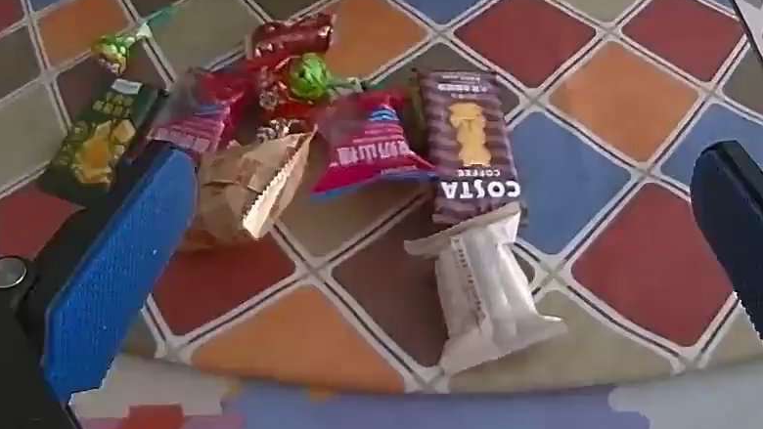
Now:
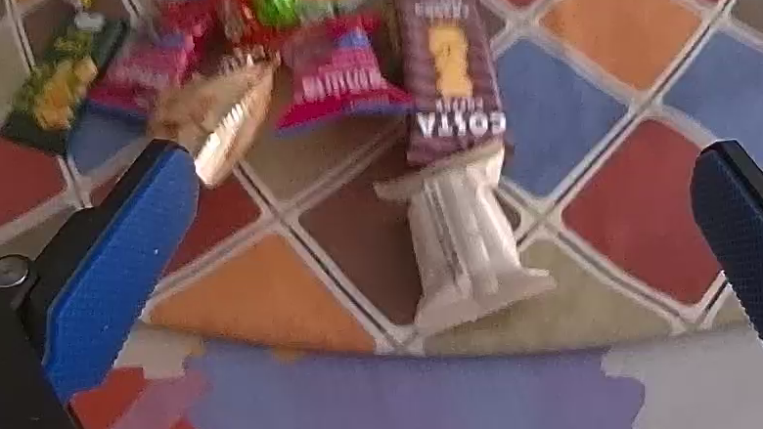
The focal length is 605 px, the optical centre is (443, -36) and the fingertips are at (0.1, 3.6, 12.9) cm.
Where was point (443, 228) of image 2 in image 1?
[467, 279]
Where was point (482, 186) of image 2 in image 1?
[502, 242]
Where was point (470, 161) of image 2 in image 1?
[490, 221]
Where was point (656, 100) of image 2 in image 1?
[655, 169]
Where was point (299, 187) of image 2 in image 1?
[332, 245]
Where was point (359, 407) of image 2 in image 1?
out of view
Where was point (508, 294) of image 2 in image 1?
[525, 338]
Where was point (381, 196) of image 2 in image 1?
[409, 252]
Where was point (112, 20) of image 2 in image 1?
[149, 86]
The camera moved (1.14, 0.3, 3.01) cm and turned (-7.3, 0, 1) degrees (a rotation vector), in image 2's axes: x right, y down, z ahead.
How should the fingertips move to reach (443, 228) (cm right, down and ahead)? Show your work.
Same point in image 1: (467, 279)
Lens distortion: too large to triangulate
Depth by eye ≈ 19.3 cm
Right of the camera ≈ 0.0 cm
Down from the camera ≈ 9.0 cm
Offset = (right, down, depth) - fingertips = (0.0, 9.0, 19.3) - (0.1, 3.6, 12.9) = (-0.1, 5.4, 6.4) cm
Between the fingers? no
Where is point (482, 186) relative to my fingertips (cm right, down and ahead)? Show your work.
Same point in image 1: (502, 242)
Lens distortion: too large to triangulate
Depth by eye ≈ 20.4 cm
Right of the camera ≈ 1.4 cm
Down from the camera ≈ 7.9 cm
Offset = (right, down, depth) - fingertips = (1.4, 7.9, 20.4) - (0.1, 3.6, 12.9) = (1.3, 4.3, 7.5) cm
Between the fingers? no
